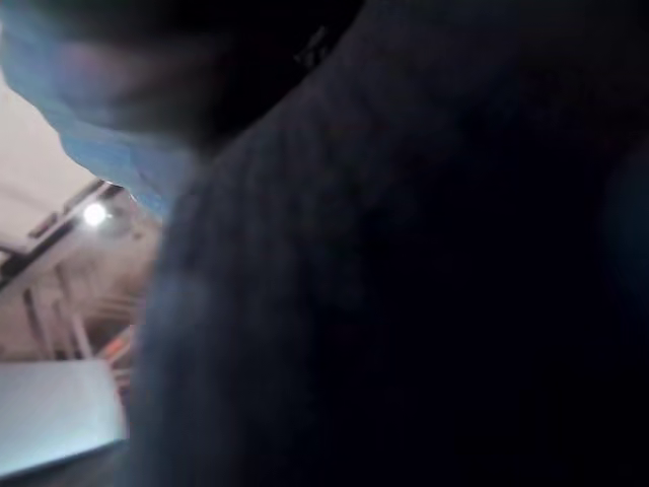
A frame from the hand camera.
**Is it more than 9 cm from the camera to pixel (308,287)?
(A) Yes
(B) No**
(B)

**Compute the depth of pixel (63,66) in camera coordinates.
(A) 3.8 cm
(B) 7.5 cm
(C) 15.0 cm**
(B)

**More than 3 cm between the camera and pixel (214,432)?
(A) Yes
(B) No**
(A)

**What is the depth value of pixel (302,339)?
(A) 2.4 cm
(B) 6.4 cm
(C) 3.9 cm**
(B)

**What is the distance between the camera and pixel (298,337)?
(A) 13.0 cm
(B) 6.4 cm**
(B)

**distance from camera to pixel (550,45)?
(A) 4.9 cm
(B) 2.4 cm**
(A)

